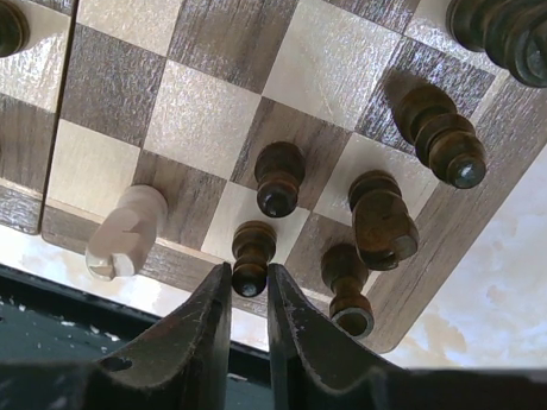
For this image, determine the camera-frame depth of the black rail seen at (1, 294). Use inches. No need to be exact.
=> Roughly 9 inches.
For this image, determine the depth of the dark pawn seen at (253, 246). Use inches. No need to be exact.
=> Roughly 6 inches.
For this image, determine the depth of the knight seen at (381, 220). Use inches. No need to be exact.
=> Roughly 5 inches.
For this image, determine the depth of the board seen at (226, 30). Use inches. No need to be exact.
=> Roughly 5 inches.
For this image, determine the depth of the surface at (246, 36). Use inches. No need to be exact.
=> Roughly 5 inches.
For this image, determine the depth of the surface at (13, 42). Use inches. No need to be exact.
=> Roughly 5 inches.
